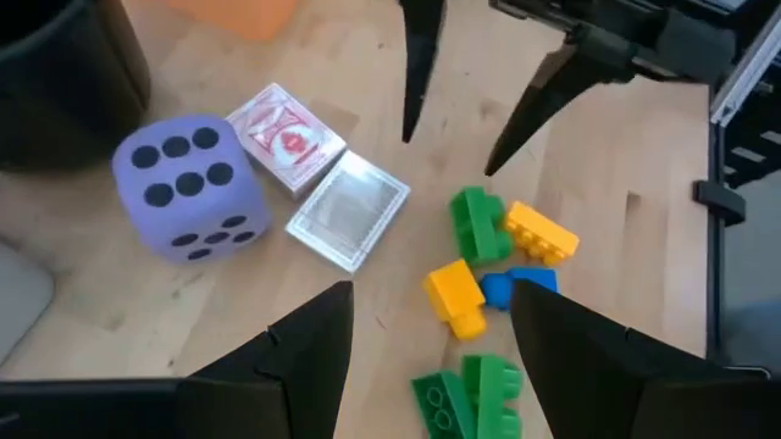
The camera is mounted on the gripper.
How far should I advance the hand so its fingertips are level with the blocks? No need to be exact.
21 cm
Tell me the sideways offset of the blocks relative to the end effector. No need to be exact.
right by 6 cm
